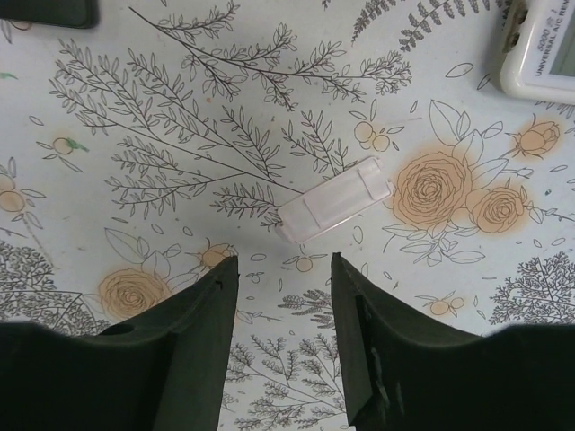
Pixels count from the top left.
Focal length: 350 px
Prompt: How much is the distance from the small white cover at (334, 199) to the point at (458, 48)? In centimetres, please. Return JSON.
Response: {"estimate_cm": 8.6}

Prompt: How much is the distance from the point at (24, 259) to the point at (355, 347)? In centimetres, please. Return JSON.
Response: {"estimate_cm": 18.2}

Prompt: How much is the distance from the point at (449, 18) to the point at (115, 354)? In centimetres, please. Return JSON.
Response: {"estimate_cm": 17.2}

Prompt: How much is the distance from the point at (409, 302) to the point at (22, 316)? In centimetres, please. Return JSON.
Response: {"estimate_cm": 22.5}

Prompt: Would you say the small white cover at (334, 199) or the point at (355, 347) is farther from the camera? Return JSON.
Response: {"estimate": "small white cover at (334, 199)"}

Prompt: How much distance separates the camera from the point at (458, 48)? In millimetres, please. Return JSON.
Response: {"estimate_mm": 153}

